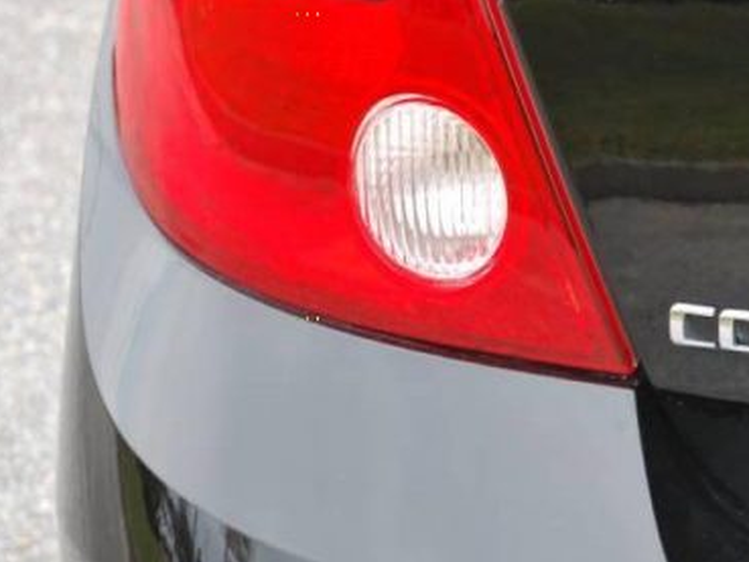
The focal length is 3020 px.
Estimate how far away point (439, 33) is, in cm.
164.8
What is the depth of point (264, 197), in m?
1.711
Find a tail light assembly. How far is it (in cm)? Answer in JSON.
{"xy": [342, 76], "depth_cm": 167.0}
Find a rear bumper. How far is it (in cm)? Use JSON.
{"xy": [406, 546], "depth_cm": 165.1}
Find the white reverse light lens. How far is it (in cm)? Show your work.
Location: (429, 189)
Opposite edges: (384, 102), (469, 276)
Span in the image = √((469 − 384)² + (276 − 102)²) = 194 px
True span ≈ 10.8 cm
Depth = focal length × true span ÷ span in the image = 3020 × 10.8 ÷ 194 = 168.1 cm
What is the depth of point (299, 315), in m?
1.691
